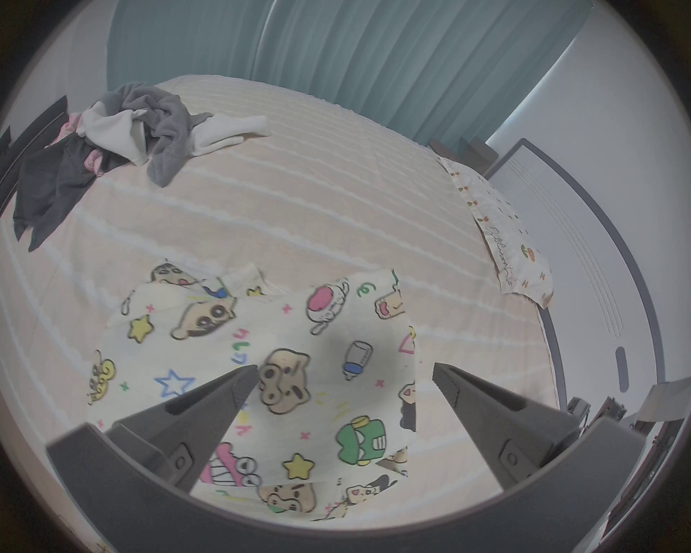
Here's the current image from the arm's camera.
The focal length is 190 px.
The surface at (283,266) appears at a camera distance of 8in.
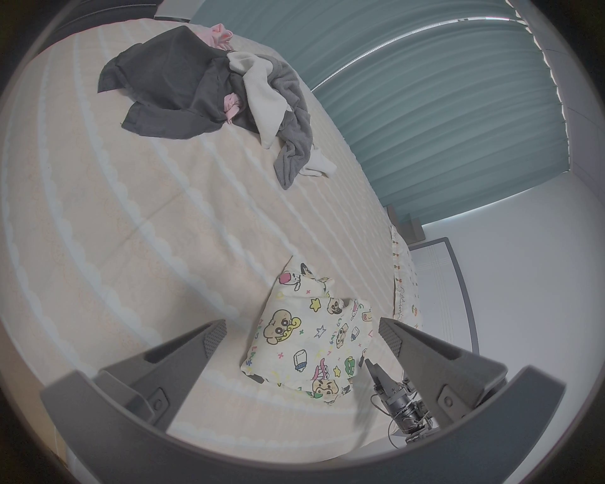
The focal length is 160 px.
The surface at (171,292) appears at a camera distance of 6in.
